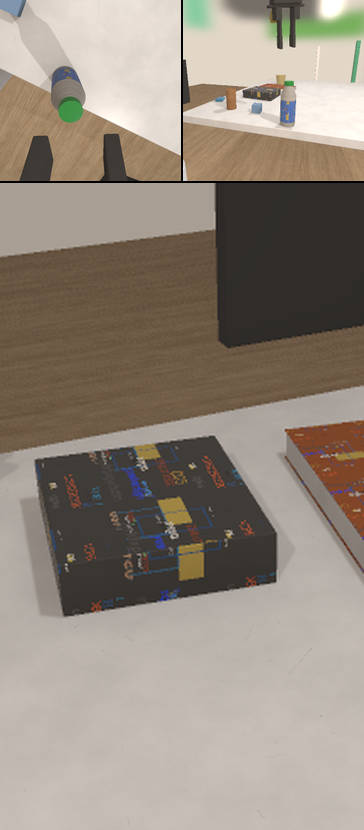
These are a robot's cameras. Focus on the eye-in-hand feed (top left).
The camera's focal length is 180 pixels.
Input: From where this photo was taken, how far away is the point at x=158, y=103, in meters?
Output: 0.415
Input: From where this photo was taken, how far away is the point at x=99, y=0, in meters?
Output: 0.320
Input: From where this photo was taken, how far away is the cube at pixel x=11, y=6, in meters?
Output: 0.269
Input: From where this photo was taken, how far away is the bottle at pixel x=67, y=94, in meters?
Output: 0.237
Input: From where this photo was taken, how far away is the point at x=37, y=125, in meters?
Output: 1.314
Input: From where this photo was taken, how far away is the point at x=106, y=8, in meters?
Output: 0.326
